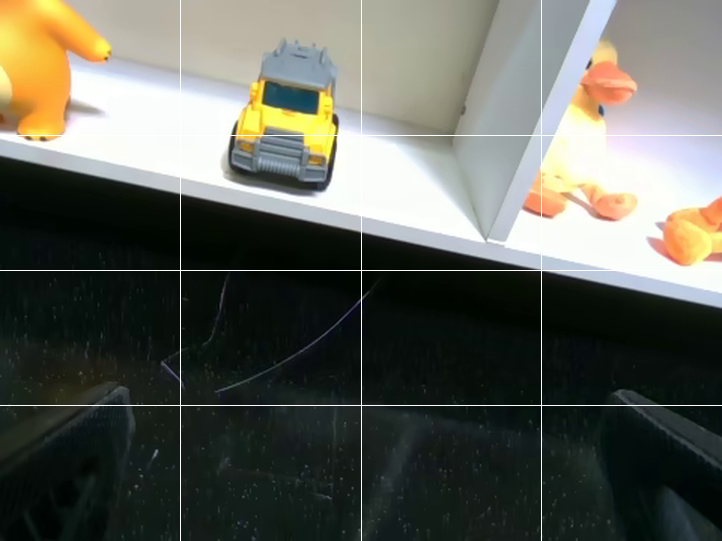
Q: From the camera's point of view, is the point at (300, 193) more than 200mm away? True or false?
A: true
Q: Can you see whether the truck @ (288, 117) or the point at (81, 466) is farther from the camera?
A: truck @ (288, 117)
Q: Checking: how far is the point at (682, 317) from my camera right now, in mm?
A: 462
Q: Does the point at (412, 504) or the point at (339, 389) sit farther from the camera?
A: point at (339, 389)
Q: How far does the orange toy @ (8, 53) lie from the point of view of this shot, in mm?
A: 243
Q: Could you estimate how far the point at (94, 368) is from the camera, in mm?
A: 267
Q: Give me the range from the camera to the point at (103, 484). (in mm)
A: 88
